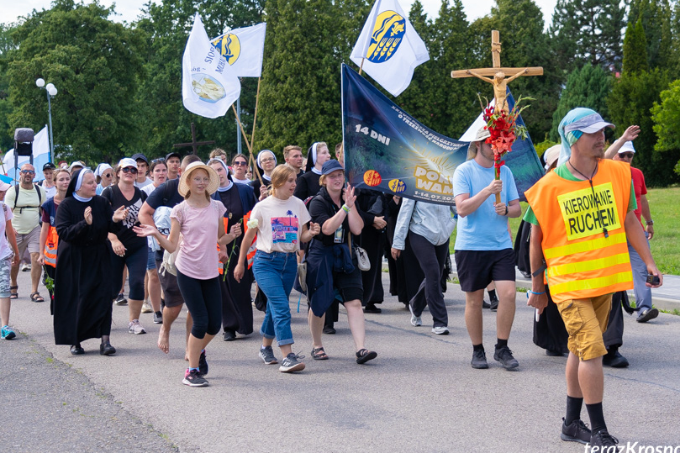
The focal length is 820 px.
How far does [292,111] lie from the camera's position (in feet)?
161

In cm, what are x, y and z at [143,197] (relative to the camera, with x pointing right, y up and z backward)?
(-227, 33, -948)

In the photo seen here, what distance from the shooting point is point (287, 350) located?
6.95 metres

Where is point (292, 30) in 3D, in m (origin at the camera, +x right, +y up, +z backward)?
(-2.83, 11.78, -49.16)

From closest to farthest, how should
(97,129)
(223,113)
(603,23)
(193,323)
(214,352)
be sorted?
1. (193,323)
2. (214,352)
3. (223,113)
4. (97,129)
5. (603,23)

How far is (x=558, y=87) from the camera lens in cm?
6303

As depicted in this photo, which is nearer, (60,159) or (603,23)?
(60,159)

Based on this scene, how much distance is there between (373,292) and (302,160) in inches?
74.2

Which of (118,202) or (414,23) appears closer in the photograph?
(118,202)

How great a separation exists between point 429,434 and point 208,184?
9.81 ft

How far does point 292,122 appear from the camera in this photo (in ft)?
160

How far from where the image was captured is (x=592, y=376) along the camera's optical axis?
449 cm

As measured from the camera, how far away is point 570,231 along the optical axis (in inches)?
184

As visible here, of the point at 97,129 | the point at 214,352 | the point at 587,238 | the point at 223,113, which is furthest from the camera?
the point at 97,129

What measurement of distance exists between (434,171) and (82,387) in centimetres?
398

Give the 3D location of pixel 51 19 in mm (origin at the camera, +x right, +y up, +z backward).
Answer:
(-17447, 12515, -49619)

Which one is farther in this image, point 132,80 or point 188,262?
point 132,80

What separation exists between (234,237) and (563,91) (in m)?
54.0

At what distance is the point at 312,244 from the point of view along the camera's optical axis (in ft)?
24.3

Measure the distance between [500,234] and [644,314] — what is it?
288cm

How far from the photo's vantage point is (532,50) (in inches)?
2475

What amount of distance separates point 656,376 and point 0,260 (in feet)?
23.0

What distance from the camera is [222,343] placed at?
8.43 metres
